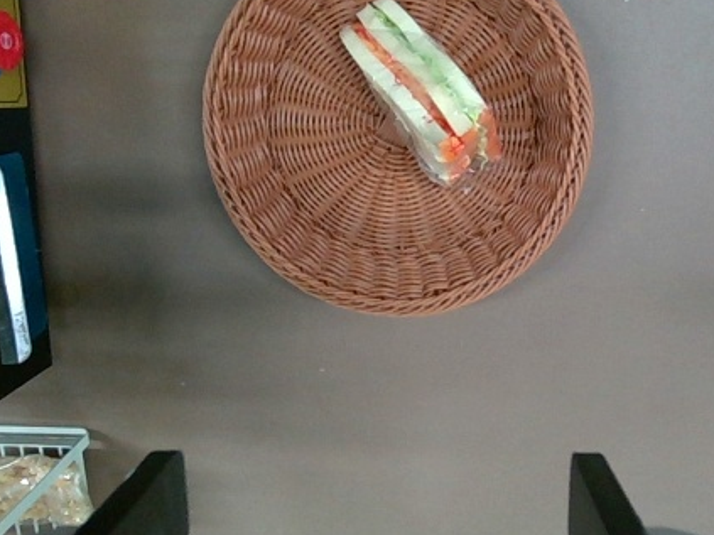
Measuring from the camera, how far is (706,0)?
0.474m

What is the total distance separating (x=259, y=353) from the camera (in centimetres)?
62.6

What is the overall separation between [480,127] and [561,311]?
224 mm

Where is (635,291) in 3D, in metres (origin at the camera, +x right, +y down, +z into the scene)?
(0.245, 0.021, 0.552)

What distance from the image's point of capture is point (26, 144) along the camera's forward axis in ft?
1.857

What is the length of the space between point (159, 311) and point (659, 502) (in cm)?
51.0

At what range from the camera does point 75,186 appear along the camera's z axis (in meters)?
0.600

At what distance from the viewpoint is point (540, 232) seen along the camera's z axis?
0.491 m

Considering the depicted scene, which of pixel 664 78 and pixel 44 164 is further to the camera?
pixel 44 164

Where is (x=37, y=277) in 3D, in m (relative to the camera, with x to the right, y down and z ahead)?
(-0.264, 0.008, 0.578)

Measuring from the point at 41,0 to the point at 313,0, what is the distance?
226 mm

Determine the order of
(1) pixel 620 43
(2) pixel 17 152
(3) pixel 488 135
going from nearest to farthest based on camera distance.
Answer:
(3) pixel 488 135 → (1) pixel 620 43 → (2) pixel 17 152

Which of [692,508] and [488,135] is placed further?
[692,508]

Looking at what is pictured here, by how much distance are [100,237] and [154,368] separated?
133 millimetres

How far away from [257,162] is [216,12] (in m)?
0.124

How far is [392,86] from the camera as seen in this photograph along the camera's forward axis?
44.4 cm

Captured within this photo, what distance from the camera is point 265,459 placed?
66.1cm

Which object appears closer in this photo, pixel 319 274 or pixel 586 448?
pixel 319 274

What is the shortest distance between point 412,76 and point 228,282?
10.56 inches

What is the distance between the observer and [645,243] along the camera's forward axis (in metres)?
0.539

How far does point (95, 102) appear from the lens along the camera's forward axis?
1.883 ft

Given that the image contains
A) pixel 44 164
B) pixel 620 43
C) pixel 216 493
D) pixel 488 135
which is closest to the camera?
pixel 488 135

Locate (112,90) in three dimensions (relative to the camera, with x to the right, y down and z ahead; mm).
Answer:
(-203, -148, 568)
